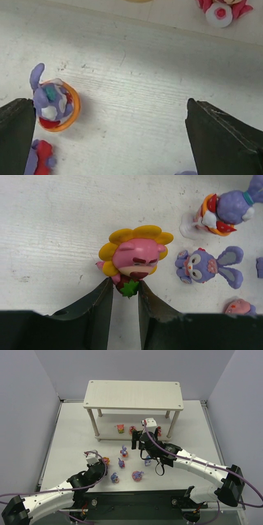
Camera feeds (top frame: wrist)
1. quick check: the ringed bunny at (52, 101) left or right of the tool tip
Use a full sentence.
To center on the ringed bunny at (52, 101), the arm must translate left.
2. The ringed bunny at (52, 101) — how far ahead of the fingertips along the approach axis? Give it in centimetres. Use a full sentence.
The forward offset of the ringed bunny at (52, 101) from the gripper's fingertips along the gripper's pointing direction is 7.1 cm.
